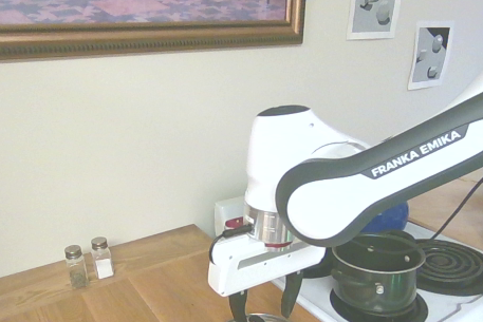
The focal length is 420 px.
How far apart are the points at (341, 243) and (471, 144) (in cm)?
15.4
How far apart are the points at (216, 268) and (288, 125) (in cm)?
21.4
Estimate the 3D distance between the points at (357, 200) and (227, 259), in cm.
20.9
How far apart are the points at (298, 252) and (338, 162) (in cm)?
24.2
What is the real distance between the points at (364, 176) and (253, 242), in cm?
21.1
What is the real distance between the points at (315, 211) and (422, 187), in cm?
10.2
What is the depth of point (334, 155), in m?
0.462
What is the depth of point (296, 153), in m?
0.526
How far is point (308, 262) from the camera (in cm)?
66.1
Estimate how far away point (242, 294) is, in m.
0.620
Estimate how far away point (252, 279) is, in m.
0.608
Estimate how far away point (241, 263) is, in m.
0.588
